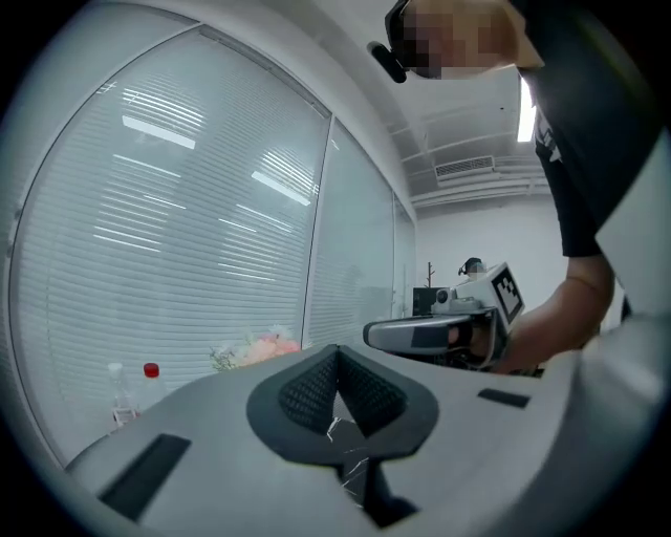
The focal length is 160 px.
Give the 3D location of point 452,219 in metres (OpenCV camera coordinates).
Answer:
(1.897, -0.798, 2.195)

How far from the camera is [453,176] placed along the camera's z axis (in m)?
1.752

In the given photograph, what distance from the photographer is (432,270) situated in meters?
2.303

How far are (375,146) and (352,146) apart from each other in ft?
1.857

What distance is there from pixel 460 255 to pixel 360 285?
80.76 inches

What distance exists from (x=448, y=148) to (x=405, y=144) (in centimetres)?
68.4

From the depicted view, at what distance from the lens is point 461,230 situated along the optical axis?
6.869 feet

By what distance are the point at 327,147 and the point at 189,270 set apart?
0.969 meters

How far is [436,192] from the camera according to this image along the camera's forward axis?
2.010 meters

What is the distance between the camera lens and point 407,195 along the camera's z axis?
2.172 meters

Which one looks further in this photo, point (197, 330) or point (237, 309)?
point (237, 309)

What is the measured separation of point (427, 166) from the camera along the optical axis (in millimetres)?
2221

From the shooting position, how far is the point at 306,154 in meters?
0.727

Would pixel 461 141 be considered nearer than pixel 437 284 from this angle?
Yes

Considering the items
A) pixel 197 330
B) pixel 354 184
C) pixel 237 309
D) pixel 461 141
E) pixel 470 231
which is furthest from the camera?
pixel 470 231

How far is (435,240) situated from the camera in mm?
2329

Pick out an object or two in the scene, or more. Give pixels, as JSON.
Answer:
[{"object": "blinds", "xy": [189, 210]}]

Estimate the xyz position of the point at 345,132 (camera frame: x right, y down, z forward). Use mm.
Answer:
(71, -1081, 1030)
